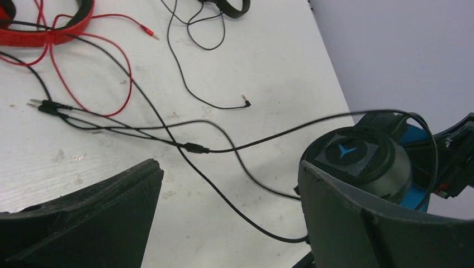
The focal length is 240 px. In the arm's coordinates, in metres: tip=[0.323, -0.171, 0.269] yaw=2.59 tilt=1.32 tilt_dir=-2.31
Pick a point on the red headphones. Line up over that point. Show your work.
Red headphones: at (14, 37)
Going straight down, the gripper lands at: (129, 201)
Error right in the picture: about -0.168 m
Error up in the picture: about 0.172 m
Picture right, in the arm's axes = (cos(yaw), sin(yaw)) = (cos(2.59), sin(2.59)) = (-0.852, 0.524)
Picture up, in the arm's axes = (-sin(yaw), cos(yaw)) = (-0.524, -0.852)
Move = error right * picture right + error up * picture up = -0.168 * (-0.852, 0.524) + 0.172 * (-0.524, -0.852) = (0.053, -0.235) m
Target = tip + move = (0.323, -0.171) + (0.053, -0.235) = (0.376, -0.406) m
Length of the move = sqrt(0.053^2 + (-0.235)^2) = 0.241 m
Lined up to begin with (within 0.02 m)? 0.241 >= 0.02, so no
